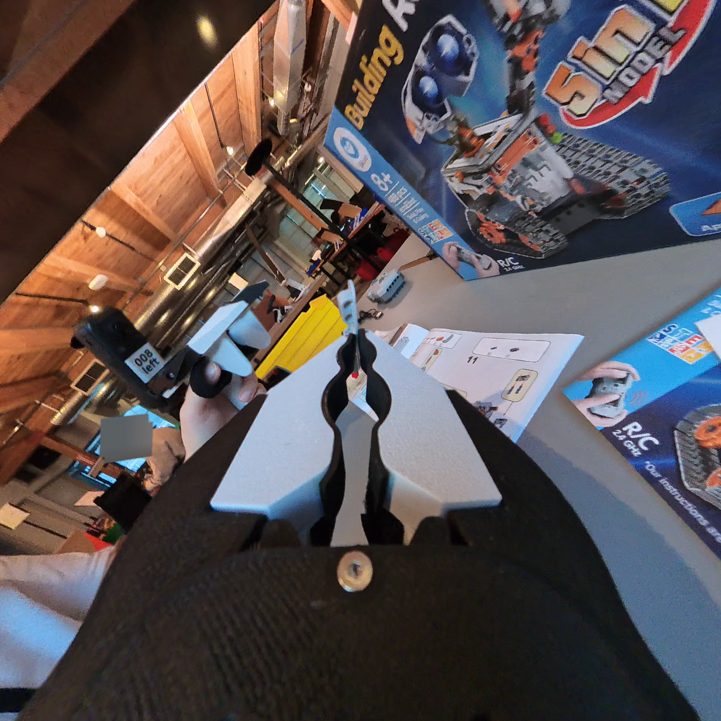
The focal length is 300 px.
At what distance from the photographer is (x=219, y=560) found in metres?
0.06

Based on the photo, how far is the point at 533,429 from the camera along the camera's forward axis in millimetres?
178

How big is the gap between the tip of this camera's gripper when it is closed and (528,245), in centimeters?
19.3

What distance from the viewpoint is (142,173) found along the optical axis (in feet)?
14.24

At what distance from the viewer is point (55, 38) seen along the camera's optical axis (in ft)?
6.91

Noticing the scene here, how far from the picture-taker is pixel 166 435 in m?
2.93

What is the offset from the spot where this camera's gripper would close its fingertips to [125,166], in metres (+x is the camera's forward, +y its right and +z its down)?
(2.170, -1.805, -1.479)

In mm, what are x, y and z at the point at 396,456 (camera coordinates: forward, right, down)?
(75, 9, 24)

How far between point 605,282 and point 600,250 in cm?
2.7

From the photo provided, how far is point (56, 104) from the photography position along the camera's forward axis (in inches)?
84.50

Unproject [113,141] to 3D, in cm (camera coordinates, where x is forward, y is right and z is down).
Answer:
(227.5, -185.4, -164.5)

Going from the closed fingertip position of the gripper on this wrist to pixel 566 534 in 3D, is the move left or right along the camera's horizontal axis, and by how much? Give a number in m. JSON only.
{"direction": "right", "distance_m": 0.042}

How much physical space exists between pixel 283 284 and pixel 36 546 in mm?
6137

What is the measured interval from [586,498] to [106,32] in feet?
12.14

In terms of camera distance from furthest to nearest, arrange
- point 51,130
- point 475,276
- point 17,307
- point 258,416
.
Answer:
1. point 17,307
2. point 51,130
3. point 475,276
4. point 258,416

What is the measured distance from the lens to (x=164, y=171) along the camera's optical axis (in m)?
4.74

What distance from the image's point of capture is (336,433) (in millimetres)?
85

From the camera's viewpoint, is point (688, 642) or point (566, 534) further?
point (688, 642)

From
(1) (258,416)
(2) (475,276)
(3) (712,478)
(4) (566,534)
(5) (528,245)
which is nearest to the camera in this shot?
(4) (566,534)

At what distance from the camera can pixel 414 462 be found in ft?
0.24

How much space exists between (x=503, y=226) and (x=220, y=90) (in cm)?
627.9

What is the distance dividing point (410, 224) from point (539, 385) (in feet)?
0.77

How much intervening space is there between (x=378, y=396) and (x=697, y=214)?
198mm

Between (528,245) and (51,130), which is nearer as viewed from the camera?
(528,245)

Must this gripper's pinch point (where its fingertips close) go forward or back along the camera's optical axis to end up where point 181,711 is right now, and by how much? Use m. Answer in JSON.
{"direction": "back", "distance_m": 0.116}

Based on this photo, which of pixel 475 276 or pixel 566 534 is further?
pixel 475 276

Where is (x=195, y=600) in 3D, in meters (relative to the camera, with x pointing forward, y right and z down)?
(0.047, -0.026, 0.037)
